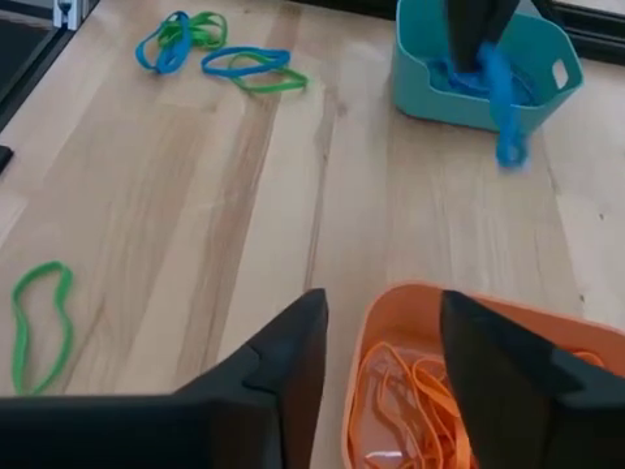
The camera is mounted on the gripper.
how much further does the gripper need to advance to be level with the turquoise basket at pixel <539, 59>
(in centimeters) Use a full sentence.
For the fingertips to be even with the turquoise basket at pixel <539, 59>, the arm must advance 32.3 cm.
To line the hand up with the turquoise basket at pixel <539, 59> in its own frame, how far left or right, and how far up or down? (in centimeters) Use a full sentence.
To line the gripper up with the turquoise basket at pixel <539, 59> in its own frame, it should move 16.7 cm right and 7.4 cm up.
